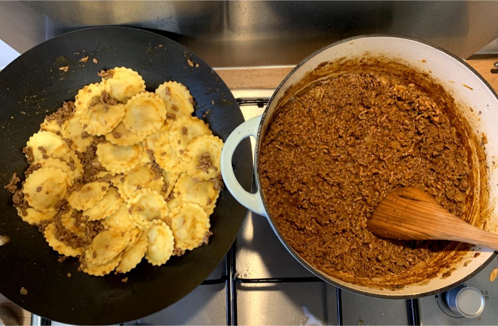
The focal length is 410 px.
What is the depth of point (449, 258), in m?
0.47
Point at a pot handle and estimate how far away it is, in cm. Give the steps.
Position in the image: (229, 169)
Edge pixels: (238, 126), (244, 205)
Apparent size = sqrt((244 - 238)^2 + (205 - 126)^2) = 79 px
Actual size ≈ 7.8 cm
Distance from the camera = focal length * actual size / apparent size = 410 * 7.8 / 79 = 40.5 cm
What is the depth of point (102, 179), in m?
0.55
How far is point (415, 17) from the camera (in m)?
0.53
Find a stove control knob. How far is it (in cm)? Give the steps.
Position in the image: (465, 301)
Edge pixels: (446, 293), (483, 308)
Apparent size = sqrt((483 - 446)^2 + (308 - 293)^2) = 40 px
Actual size ≈ 4.9 cm
Distance from the camera = focal length * actual size / apparent size = 410 * 4.9 / 40 = 50.2 cm
